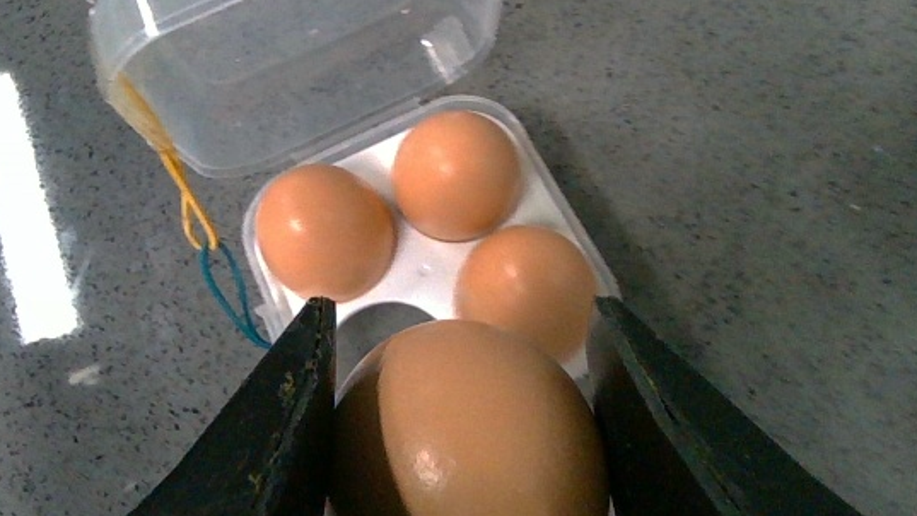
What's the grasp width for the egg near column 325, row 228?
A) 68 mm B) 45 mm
B
